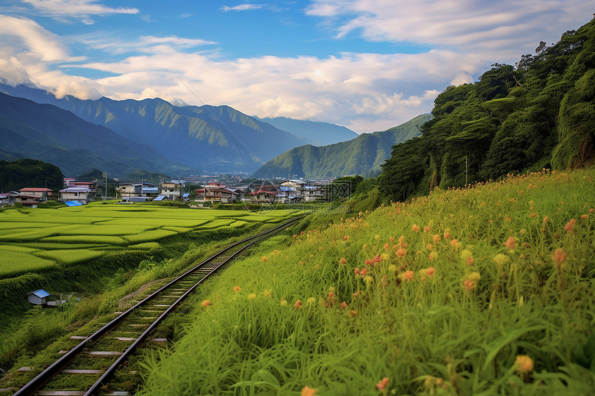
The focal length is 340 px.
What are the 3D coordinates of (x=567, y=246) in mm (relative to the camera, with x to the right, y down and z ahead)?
(2556, 458, 3225)

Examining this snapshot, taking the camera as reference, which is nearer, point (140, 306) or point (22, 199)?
point (140, 306)

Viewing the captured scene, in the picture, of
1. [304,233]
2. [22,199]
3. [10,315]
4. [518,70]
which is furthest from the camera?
[22,199]

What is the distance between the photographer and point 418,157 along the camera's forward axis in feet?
122

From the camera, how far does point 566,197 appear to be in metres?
5.45

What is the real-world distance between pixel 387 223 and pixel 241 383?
196 inches

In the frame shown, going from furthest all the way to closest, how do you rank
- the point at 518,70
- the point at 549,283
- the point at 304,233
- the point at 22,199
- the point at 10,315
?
the point at 22,199, the point at 518,70, the point at 10,315, the point at 304,233, the point at 549,283

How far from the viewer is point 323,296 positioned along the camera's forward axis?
14.5 ft

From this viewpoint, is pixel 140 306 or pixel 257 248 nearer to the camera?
pixel 140 306

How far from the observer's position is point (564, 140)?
19.0 meters

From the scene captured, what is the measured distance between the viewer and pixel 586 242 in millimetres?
3463

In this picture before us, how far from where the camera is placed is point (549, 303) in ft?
8.32

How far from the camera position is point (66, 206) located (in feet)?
189

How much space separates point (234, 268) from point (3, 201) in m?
80.7

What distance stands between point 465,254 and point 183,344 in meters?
3.18

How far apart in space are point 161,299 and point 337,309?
24.7 feet

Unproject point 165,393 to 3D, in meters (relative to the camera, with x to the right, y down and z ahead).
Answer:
(-1.15, 1.71, 2.97)

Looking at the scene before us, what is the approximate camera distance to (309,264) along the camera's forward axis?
18.4 ft

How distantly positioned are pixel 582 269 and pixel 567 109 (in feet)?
76.4

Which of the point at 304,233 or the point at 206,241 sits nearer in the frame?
the point at 304,233

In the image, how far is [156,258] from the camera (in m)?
22.1

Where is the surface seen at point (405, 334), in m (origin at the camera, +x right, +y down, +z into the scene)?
(0.73, 0.92, 2.30)

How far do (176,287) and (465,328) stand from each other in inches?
401
